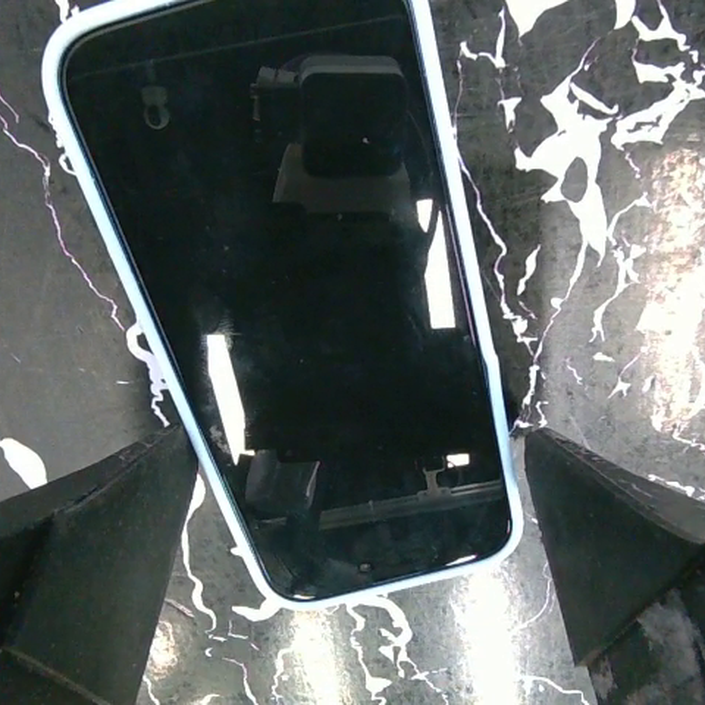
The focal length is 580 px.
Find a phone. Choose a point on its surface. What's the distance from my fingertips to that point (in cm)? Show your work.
Where the fingertips would meet: at (360, 432), depth ≈ 14.9 cm
Phone: at (259, 146), depth ≈ 11.6 cm
Ahead = object depth − fingertip depth = 11.6 − 14.9 = -3.3 cm
Right of the fingertips ≈ -2.0 cm
Down from the fingertips ≈ -6.2 cm
Straight-line distance = √(ahead² + right² + down²) = √((-3.3)² + (-2.0)² + (-6.2)²) = 7.3 cm
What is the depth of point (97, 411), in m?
0.148
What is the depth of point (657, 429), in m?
0.158
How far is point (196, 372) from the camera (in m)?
0.134
